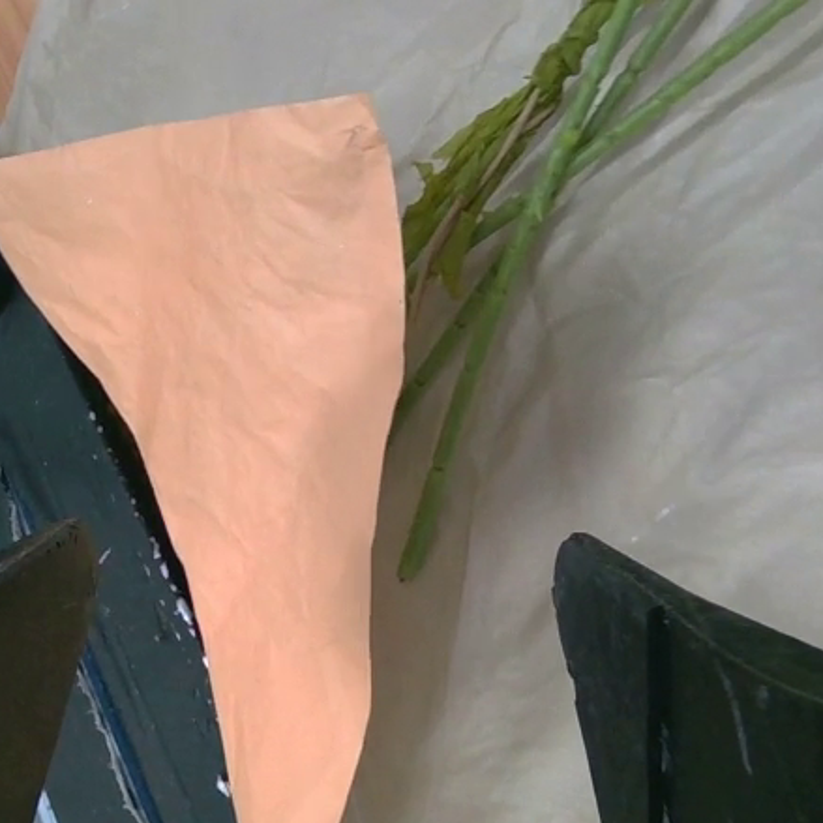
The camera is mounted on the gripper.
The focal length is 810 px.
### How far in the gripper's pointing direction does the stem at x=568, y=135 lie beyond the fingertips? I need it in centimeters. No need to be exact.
10

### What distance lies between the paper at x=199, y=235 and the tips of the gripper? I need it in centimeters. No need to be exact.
10

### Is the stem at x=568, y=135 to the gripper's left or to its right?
right

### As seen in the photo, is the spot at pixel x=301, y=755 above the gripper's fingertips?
no

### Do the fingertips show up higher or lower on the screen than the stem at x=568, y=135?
lower

